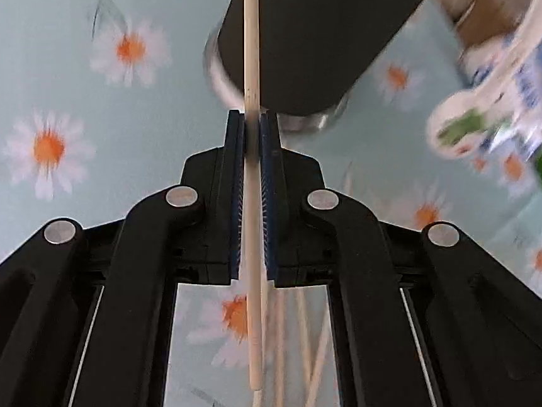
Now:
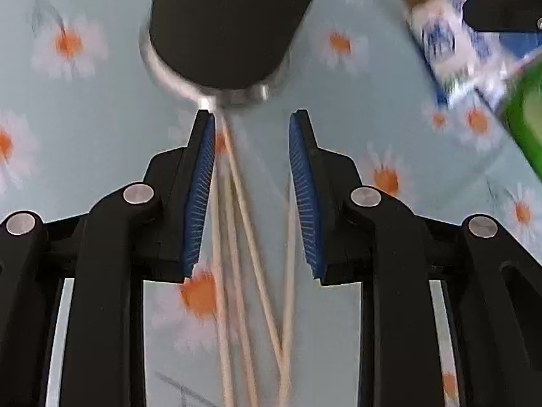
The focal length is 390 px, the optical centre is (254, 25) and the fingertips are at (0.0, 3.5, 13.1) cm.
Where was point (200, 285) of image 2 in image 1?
[242, 304]
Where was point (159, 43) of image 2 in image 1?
[227, 58]
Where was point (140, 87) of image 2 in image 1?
[201, 102]
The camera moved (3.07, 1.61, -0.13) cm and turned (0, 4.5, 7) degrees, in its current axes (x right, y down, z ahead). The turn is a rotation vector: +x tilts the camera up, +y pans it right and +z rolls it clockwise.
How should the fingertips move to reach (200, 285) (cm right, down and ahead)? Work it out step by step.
Same point in image 1: (242, 304)
Lens distortion: too large to triangulate
Depth by eye: about 18.8 cm
Right of the camera: about -3.2 cm
Down from the camera: about 15.0 cm
Offset = (right, down, depth) - fingertips = (-3.2, 15.0, 18.8) - (0.0, 3.5, 13.1) = (-3.2, 11.5, 5.7) cm
Between the fingers? no
